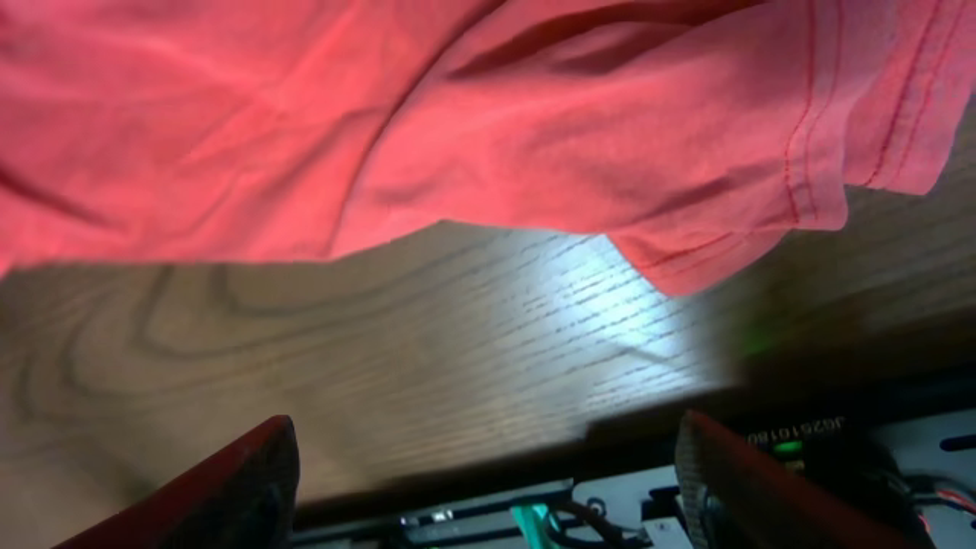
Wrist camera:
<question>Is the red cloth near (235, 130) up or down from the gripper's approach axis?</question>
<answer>up</answer>
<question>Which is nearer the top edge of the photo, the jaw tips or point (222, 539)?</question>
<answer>the jaw tips</answer>
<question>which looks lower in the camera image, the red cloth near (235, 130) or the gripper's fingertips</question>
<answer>the gripper's fingertips</answer>
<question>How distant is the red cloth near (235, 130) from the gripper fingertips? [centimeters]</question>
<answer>22.2 centimeters</answer>
